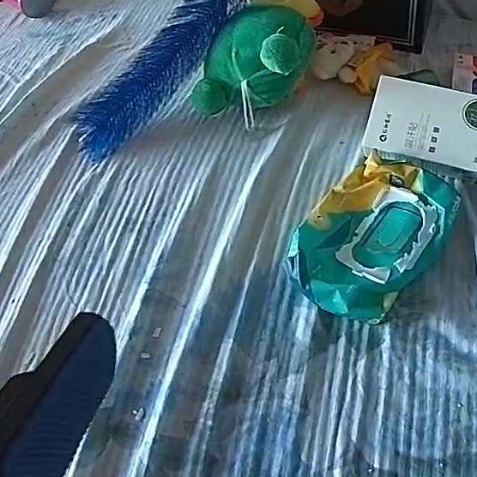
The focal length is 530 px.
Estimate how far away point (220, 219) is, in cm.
47.3
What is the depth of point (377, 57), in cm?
56.9
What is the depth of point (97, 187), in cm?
50.6
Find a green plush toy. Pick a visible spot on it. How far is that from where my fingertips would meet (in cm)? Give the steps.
Where the fingertips would meet: pixel (311, 321), depth ≈ 12.9 cm
Green plush toy: pixel (262, 52), depth ≈ 49.0 cm
Ahead = object depth − fingertip depth = 49.0 − 12.9 = 36.1 cm
Right of the fingertips ≈ -4.3 cm
Down from the fingertips ≈ -15.2 cm
Distance = √(ahead² + right² + down²) = √(36.1² + (-4.3)² + (-15.2)²) = 39.4 cm
